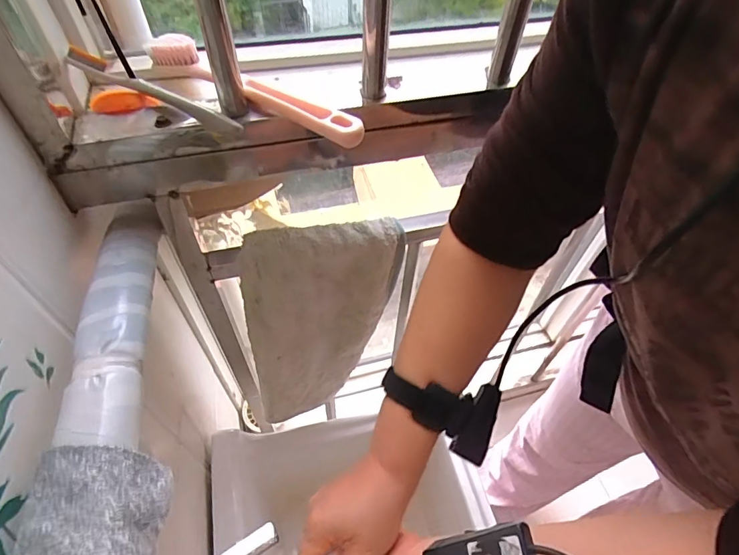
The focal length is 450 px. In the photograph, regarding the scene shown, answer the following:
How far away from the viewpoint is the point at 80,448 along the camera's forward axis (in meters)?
0.253

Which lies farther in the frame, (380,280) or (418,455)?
(380,280)

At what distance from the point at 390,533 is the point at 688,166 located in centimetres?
32.5

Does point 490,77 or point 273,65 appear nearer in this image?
point 490,77

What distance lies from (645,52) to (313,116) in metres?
0.222

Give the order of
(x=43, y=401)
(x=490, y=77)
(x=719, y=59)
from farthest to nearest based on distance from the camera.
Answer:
(x=490, y=77)
(x=43, y=401)
(x=719, y=59)

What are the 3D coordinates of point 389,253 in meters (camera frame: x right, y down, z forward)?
(0.025, -0.029, 0.555)

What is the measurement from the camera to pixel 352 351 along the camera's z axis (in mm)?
714

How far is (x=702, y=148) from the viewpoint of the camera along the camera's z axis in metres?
0.210

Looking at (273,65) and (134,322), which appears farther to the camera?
(273,65)

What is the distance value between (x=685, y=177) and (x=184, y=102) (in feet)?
1.124

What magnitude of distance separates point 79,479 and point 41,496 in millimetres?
19

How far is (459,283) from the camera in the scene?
36.7 cm

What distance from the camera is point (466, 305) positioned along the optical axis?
369 millimetres

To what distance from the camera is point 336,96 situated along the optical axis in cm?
52.5

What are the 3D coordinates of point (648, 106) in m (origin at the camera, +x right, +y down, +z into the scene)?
(0.140, -0.086, 0.229)

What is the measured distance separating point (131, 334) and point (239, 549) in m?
0.159

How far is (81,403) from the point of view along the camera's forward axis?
27.5 centimetres

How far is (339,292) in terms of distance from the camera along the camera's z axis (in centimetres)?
60.8

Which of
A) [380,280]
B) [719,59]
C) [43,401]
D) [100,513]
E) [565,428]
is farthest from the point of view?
[565,428]

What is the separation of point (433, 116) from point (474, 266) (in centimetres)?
15.4

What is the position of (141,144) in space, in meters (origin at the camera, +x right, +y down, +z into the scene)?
(-0.195, -0.113, 0.388)

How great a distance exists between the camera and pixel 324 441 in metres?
0.800
